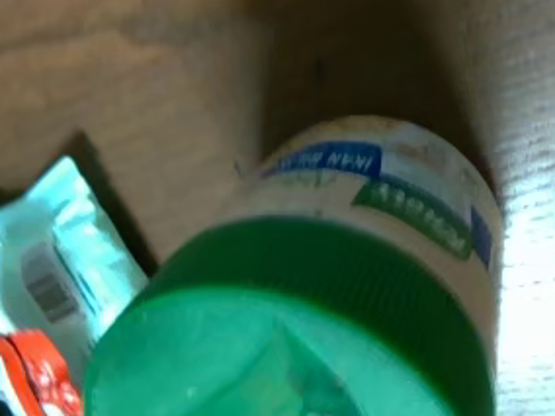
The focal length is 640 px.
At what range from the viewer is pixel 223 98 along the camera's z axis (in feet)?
0.555

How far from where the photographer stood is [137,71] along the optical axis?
0.574 ft

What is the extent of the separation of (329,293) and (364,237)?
0.62 inches

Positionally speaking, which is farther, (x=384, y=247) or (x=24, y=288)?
(x=24, y=288)

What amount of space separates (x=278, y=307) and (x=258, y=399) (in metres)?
0.017

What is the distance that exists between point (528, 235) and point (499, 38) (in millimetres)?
50

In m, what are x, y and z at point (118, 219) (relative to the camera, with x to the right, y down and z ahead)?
(-0.048, 0.004, 0.198)

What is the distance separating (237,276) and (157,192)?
4.11 inches

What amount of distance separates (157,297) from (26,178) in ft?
0.425

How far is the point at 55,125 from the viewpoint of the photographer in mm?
192

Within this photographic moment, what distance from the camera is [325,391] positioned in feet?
0.290

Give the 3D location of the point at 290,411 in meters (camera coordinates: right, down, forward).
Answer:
(0.002, 0.030, 0.092)

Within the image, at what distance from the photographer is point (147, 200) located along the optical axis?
192mm

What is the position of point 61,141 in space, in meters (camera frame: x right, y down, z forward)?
(-0.063, -0.020, 0.194)

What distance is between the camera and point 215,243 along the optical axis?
10.1 cm

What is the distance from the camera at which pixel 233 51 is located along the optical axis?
163mm

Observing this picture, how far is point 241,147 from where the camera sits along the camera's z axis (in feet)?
0.569

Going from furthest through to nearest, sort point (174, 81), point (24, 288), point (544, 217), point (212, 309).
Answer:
point (24, 288) → point (174, 81) → point (544, 217) → point (212, 309)

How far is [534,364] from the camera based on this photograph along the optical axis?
169 mm

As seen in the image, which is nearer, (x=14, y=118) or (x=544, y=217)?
(x=544, y=217)

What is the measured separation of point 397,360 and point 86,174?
0.453ft

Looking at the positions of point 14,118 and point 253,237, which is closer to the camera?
point 253,237

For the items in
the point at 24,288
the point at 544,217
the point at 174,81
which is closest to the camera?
the point at 544,217
